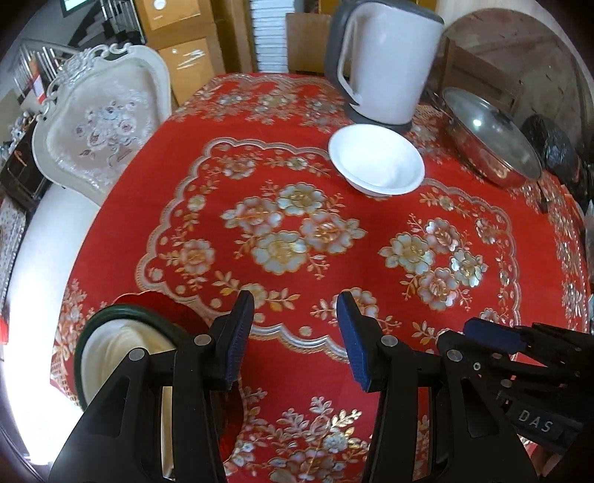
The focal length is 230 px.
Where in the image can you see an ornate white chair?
(100, 123)

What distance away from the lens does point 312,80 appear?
0.45 metres

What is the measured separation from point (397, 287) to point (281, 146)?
10.44 inches

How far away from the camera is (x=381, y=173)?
30.5 centimetres

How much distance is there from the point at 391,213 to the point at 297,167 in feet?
0.48

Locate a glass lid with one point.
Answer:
(490, 138)

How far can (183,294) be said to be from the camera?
24.4 cm

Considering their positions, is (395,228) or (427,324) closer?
(427,324)

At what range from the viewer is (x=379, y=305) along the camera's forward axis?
0.771 ft

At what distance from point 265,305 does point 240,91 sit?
0.47 meters

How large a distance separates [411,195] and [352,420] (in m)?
0.30

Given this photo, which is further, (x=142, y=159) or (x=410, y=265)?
(x=142, y=159)

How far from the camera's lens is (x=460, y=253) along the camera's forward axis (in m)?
0.26

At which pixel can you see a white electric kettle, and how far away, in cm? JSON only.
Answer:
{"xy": [386, 63], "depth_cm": 23.9}

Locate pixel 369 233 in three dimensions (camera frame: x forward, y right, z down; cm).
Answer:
(27.1, 9.2, -1.2)

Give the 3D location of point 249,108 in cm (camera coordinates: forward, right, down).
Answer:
(39.6, -8.9, -26.9)

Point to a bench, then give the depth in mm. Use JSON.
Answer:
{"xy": [334, 230], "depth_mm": 274}

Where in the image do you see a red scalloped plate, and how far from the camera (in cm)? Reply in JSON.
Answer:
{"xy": [156, 301], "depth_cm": 19.3}

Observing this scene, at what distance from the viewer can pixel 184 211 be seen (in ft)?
0.96

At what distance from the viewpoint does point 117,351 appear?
5.80 inches

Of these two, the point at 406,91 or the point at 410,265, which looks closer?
the point at 410,265

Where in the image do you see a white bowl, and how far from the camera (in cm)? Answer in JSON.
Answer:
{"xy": [377, 164], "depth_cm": 30.6}

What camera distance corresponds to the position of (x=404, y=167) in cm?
28.6
